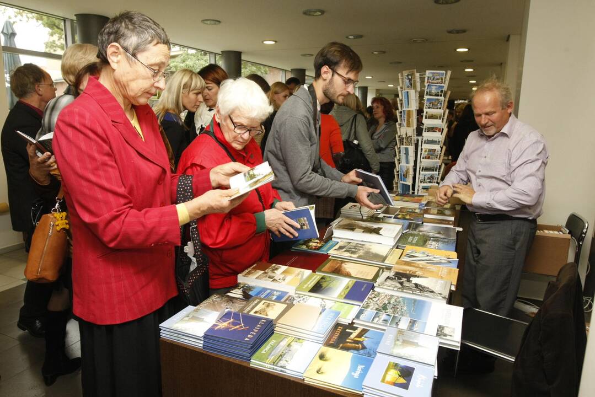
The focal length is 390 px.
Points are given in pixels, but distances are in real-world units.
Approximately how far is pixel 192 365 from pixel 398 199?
2.31 metres

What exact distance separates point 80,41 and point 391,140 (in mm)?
4457

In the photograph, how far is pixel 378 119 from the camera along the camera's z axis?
236 inches

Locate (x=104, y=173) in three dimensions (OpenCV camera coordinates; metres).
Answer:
(-0.55, -0.07, 1.12)

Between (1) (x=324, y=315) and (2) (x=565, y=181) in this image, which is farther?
(2) (x=565, y=181)

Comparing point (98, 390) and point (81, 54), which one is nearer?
point (98, 390)

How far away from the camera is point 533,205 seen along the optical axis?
2.32m

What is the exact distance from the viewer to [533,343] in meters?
1.25

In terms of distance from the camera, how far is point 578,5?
9.67 ft

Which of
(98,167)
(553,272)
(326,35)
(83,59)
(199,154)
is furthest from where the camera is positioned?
(326,35)

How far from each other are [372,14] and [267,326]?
519 centimetres

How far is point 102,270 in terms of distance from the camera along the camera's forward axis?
123 cm

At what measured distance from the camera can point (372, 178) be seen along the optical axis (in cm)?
224

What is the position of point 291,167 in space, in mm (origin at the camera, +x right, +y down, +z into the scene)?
(-29, -165, 2068)

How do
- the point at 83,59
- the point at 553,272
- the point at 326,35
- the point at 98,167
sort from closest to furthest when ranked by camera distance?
the point at 98,167, the point at 83,59, the point at 553,272, the point at 326,35

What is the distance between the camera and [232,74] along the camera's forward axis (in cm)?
848

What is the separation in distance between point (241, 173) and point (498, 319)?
173 cm

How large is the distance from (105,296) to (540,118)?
3.36 m

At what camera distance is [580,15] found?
2955 millimetres

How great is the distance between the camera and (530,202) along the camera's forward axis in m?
2.22

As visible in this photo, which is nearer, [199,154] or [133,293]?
[133,293]

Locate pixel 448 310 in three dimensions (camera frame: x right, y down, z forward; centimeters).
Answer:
(52, 39, 134)

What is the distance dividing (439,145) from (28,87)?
409 centimetres
